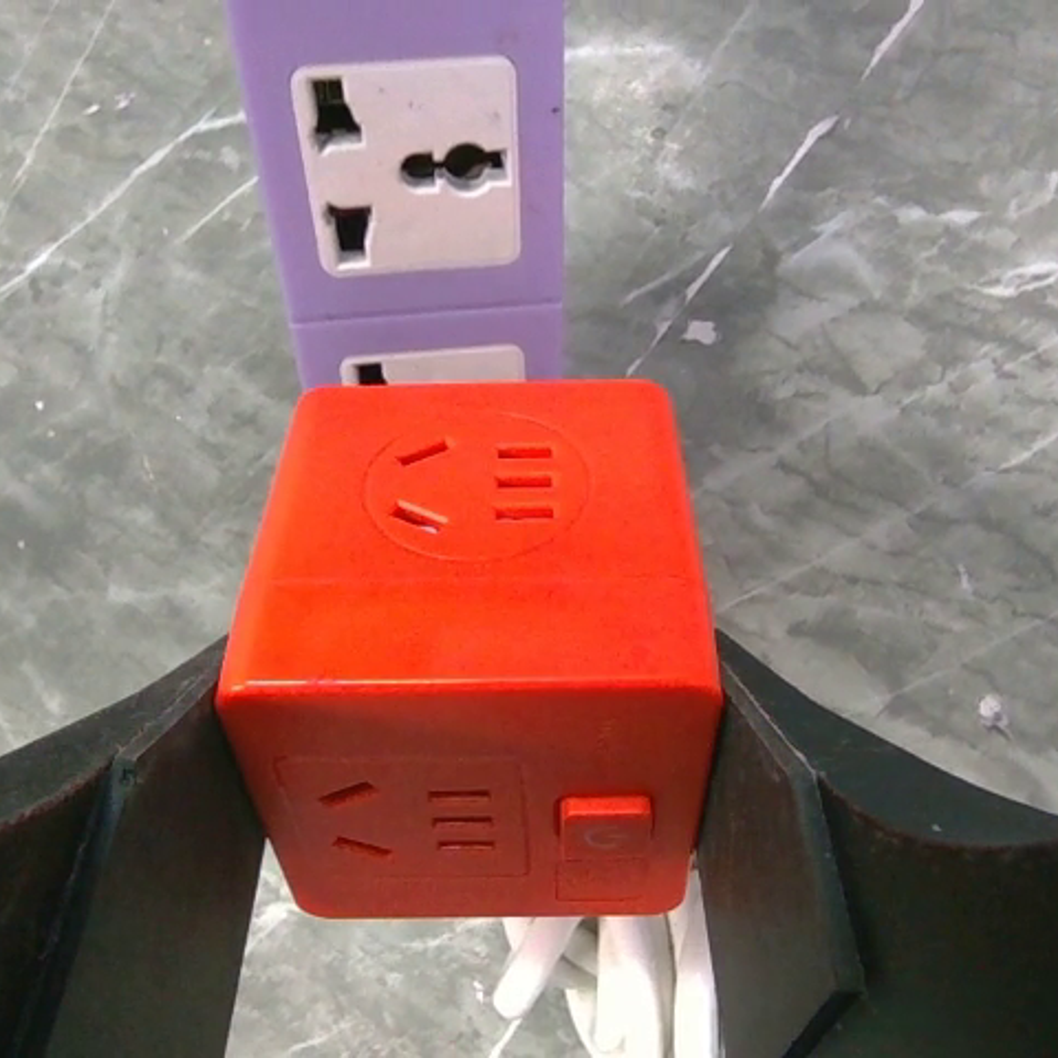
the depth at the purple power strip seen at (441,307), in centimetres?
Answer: 16.7 centimetres
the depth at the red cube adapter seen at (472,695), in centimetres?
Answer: 10.7 centimetres
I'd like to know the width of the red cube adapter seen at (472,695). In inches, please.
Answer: 2.2 inches
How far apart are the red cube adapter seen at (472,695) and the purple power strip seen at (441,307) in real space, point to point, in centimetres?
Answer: 8.3 centimetres
